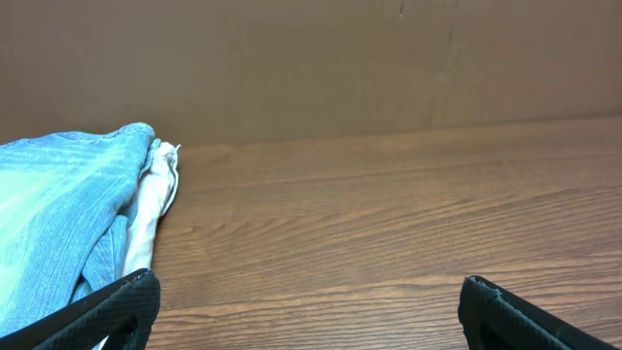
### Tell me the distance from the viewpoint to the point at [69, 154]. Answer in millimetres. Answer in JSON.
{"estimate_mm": 402}

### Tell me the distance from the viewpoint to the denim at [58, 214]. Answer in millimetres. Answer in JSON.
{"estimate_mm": 298}

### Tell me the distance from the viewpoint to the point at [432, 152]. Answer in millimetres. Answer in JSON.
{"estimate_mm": 565}

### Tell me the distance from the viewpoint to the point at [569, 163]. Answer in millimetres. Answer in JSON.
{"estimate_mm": 519}

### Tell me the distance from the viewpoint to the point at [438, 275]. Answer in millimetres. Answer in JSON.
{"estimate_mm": 319}

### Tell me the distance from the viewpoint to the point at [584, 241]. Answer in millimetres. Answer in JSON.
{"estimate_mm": 358}

